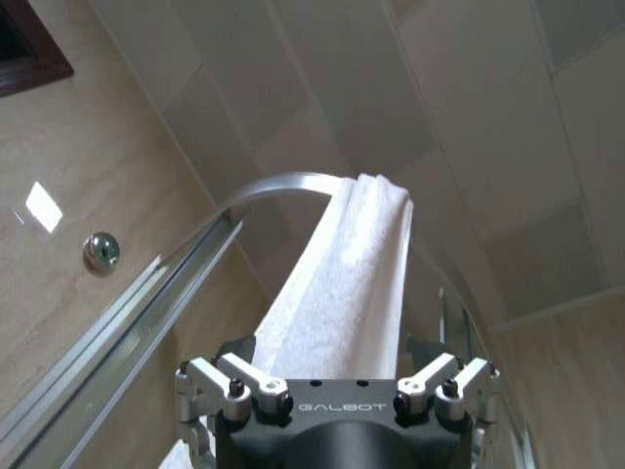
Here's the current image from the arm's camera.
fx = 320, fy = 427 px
Operator: how far away is the surface at (356, 102) from the camera in this shot
Robot: approximately 97.5 cm
Operator: How far does the surface at (155, 212) lie from the point of view of this shot?
Robot: approximately 109.9 cm
Operator: What depth does the camera see the surface at (533, 244) at?
Robot: approximately 97.1 cm
Operator: Find the depth of the surface at (593, 434).
Robot: approximately 75.9 cm
